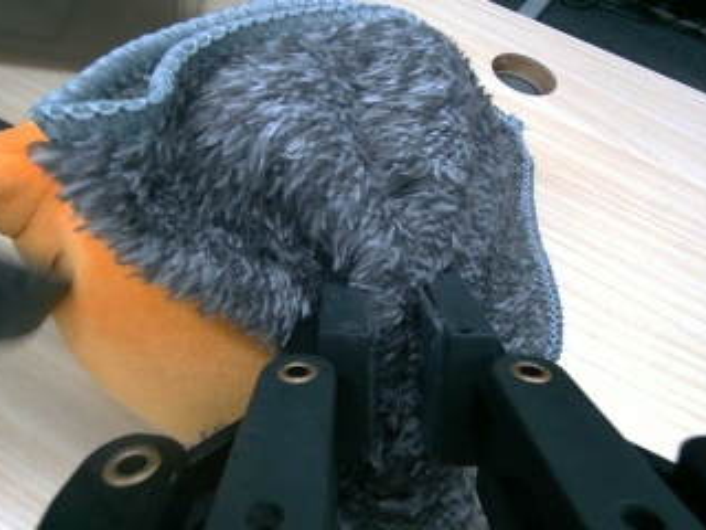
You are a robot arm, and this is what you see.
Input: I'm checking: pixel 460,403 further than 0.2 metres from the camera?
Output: No.
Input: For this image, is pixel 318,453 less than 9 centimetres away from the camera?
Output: Yes.
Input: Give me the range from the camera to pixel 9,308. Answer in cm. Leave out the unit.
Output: 9.6
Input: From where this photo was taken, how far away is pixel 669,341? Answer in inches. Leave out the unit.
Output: 9.5
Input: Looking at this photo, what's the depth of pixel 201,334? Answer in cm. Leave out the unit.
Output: 9.2
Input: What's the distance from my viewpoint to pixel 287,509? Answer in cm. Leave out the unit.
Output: 4.6
